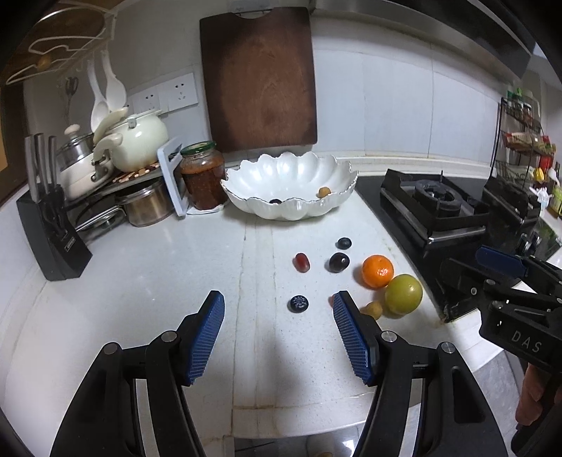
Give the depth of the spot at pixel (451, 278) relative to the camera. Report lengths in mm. 116 mm.
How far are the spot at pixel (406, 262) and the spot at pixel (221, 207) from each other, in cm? 38.4 cm.
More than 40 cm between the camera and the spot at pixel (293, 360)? No.
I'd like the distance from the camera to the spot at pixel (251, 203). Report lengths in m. 0.350 m.
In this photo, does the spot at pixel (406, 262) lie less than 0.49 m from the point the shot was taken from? Yes.
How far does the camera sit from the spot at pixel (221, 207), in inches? 18.4 in.
